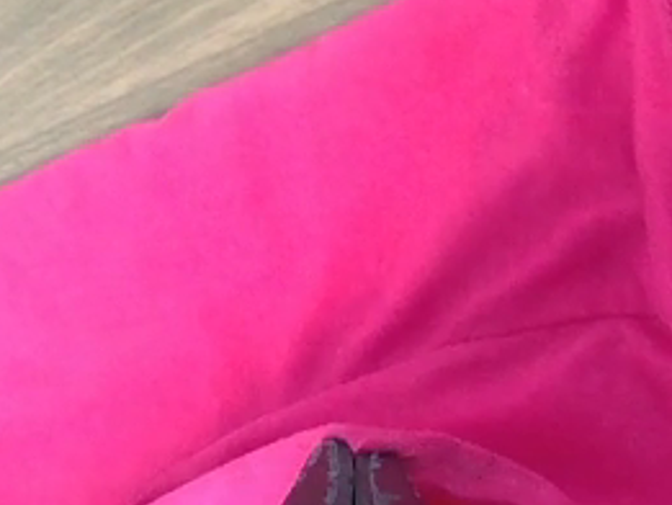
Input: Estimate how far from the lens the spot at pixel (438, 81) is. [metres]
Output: 0.212m.
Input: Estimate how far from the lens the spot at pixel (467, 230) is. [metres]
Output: 0.212m.
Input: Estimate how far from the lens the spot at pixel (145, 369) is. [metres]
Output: 0.262m.
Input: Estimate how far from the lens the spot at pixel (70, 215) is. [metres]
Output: 0.264m.
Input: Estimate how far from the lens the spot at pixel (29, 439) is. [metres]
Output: 0.285m.
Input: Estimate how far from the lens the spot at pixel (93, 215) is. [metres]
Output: 0.260m.
